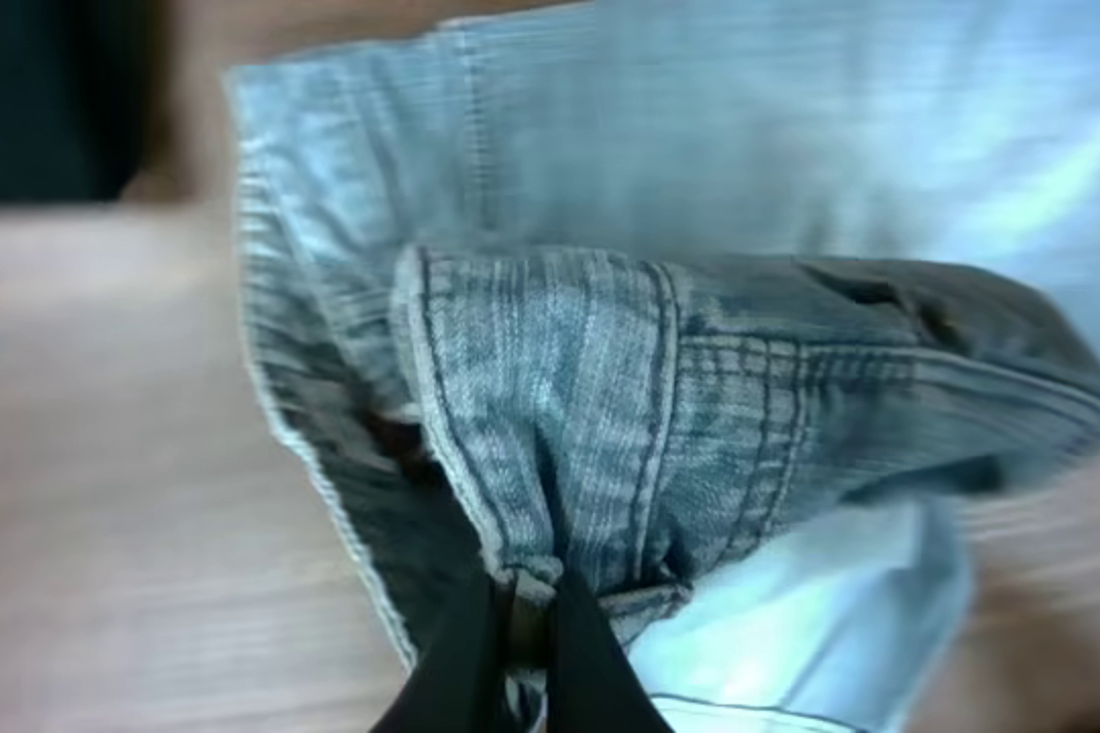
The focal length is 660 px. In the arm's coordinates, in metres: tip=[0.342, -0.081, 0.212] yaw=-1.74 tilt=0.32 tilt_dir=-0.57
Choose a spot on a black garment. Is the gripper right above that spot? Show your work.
Black garment: pixel (11, 74)
Spot straight below the gripper: (498, 494)
Gap right in the image ~ -0.157 m
Gap up in the image ~ 0.111 m
Image right, in the arm's axes = (cos(yaw), sin(yaw)) = (cos(-1.74), sin(-1.74)) = (-0.168, -0.986)
Image up, in the arm's axes = (-sin(yaw), cos(yaw)) = (0.986, -0.168)
Move = gap right * image right + gap up * image up = -0.157 * (-0.168, -0.986) + 0.111 * (0.986, -0.168) = (0.136, 0.136) m
New position = tip + move = (0.342, -0.081) + (0.136, 0.136) = (0.478, 0.055) m
Distance to move = sqrt(0.136**2 + 0.136**2) = 0.192 m
Lined up (within 0.02 m)? 0.192 >= 0.02, so no
